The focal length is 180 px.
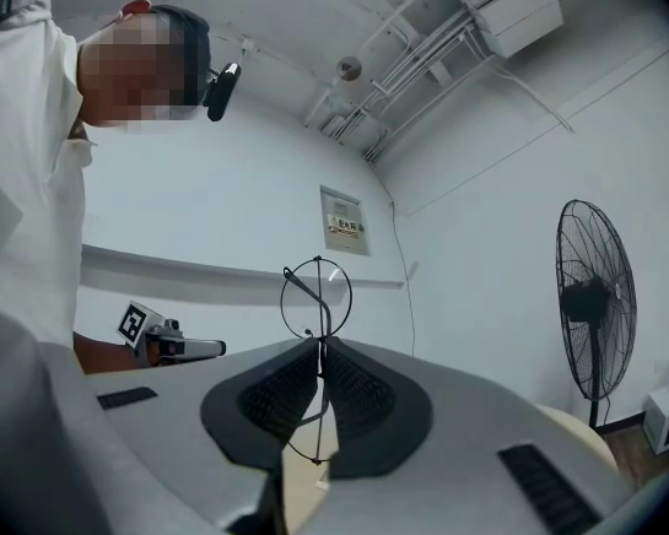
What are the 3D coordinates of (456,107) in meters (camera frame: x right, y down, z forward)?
(1.246, -1.563, 1.275)

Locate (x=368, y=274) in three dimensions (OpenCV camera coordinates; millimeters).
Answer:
(258, 52, 1387)

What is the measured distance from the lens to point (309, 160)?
4.616 feet

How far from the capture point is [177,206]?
714mm

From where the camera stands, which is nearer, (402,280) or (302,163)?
(302,163)

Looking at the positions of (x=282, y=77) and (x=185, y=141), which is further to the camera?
(x=282, y=77)

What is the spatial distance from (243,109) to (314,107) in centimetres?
65.1

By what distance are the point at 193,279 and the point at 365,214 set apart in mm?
1397

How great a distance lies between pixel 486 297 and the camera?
118.5 centimetres

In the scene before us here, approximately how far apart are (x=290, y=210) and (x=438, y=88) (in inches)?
80.48

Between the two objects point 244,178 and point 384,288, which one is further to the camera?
point 384,288

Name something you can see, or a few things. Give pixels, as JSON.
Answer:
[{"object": "glasses", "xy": [316, 297]}]

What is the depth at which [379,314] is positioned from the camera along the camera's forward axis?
1428 millimetres

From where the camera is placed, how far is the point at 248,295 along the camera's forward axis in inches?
38.24

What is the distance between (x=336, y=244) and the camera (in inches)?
53.00

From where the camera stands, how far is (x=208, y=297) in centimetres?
83.5

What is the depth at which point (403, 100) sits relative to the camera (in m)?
1.525

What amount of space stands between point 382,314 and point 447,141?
1.736 meters
